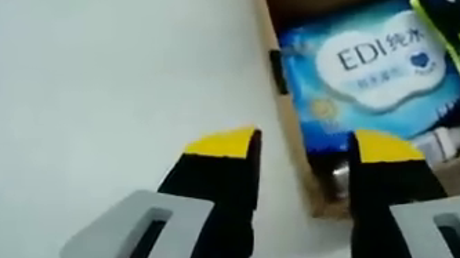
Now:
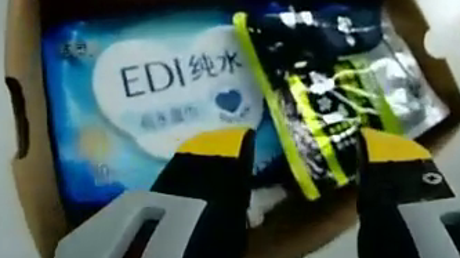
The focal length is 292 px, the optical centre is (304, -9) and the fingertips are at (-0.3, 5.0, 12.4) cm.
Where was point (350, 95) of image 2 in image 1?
out of view
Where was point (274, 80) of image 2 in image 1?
[450, 39]
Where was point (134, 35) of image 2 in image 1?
[341, 29]
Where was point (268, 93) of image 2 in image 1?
[449, 48]
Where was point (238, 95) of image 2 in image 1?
[425, 56]
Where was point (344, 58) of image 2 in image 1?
out of view
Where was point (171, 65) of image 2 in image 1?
[374, 44]
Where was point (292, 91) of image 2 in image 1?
out of view
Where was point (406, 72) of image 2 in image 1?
out of view
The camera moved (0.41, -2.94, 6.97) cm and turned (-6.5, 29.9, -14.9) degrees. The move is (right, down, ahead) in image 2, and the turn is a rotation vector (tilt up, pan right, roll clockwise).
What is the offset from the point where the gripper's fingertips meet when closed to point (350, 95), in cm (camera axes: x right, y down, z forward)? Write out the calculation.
Match in image 1: out of view, so can't triangulate
Estimated depth ≈ 18.2 cm
Right of the camera ≈ 3.0 cm
Down from the camera ≈ 6.9 cm
From the fingertips = (right, down, depth) - fingertips = (3.0, 6.9, 18.2) - (-0.3, 5.0, 12.4) = (3.3, 1.9, 5.8) cm
Is that point where the fingertips would close? no
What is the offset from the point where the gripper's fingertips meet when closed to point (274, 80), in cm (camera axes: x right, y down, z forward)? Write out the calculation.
Match in image 1: (450, 39)
Lens distortion: large, but it has little effect on this depth
With the camera's turn undone = (450, 39) rotated by (6.5, -29.9, 14.9) degrees = (277, 15)
Parallax in y = 15 - 80 = -65 px
Pixels from centre = 15 - (-9) = 24 px
Depth = (focal length · move down - pixels from centre · move ahead) / parallax = (292 · (-2.94) - 24 · 6.97) / (-65) = (-858.48 - 167.28) / (-65) = -1025.76 / (-65) = 15.8 cm
Right of the camera ≈ -1.7 cm
Down from the camera ≈ 5.0 cm
From the fingertips = (right, down, depth) - fingertips = (-1.7, 5.0, 15.8) - (-0.3, 5.0, 12.4) = (-1.4, 0.0, 3.4) cm
Is that point where the fingertips would close? no
